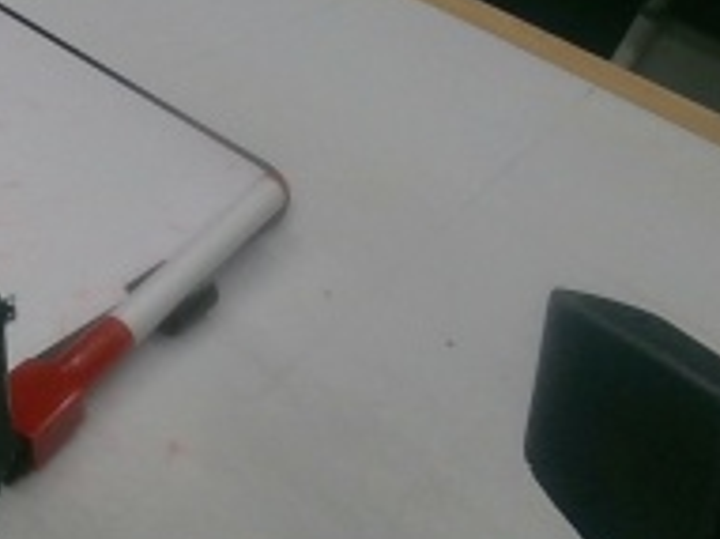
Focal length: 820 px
I need to know which of the spot at pixel (491,442) and the spot at pixel (273,96) is farther from the camera.
spot at pixel (273,96)
How far back from the lens is the spot at pixel (246,484) in cm?
17.7
how far the spot at pixel (491,442) from the spot at pixel (578,201)
(Unit: cm)
14.2
Between the spot at pixel (167,197) and the spot at pixel (197,386), which is further from where the shot was taken?
spot at pixel (167,197)
Estimate how far from the lens the spot at pixel (499,431) is. (Unit: cm)
21.8
Give the depth of the spot at pixel (578,201) relative to the camera. (Unit: cm)
32.8
I need the actual distance from the spot at pixel (273,96) to the spot at pixel (197,386), not the on-screen one. (Unit: cm)
15.5
